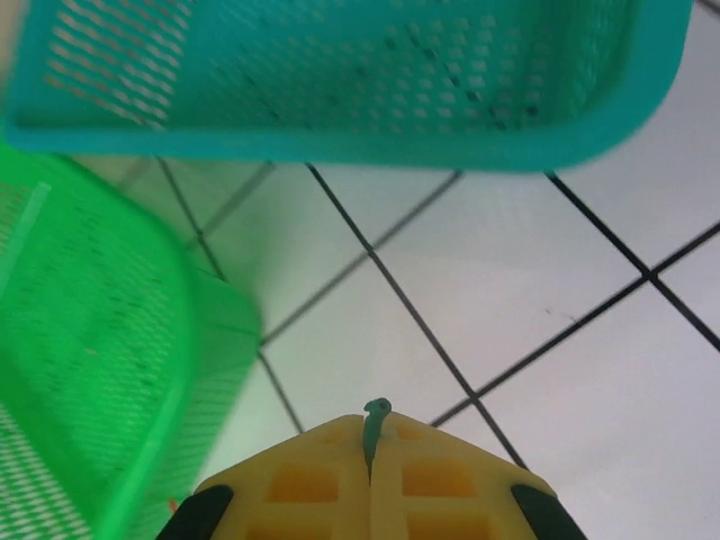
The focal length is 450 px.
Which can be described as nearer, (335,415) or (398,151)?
(398,151)

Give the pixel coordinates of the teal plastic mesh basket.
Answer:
(336,141)

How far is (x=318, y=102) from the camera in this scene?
295 millimetres

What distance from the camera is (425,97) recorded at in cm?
26.1

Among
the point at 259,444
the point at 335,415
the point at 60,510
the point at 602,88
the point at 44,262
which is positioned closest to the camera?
the point at 602,88

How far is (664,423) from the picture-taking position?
190 millimetres

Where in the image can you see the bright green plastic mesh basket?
(100, 339)

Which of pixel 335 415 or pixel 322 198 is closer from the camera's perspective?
pixel 335 415

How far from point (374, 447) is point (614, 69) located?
0.121 metres

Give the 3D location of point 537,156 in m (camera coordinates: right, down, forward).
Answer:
(0.051, -0.034, 0.128)

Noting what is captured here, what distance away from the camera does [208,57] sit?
350mm

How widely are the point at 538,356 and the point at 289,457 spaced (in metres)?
0.175

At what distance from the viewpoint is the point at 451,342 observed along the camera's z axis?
9.27 inches

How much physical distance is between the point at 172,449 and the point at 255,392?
0.090 m

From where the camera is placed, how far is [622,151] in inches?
8.34

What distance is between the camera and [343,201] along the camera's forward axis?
27.7cm

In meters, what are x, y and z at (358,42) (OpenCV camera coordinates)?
(-0.001, -0.152, 0.289)

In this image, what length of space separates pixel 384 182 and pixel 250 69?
0.493 feet

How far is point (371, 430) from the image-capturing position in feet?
0.265
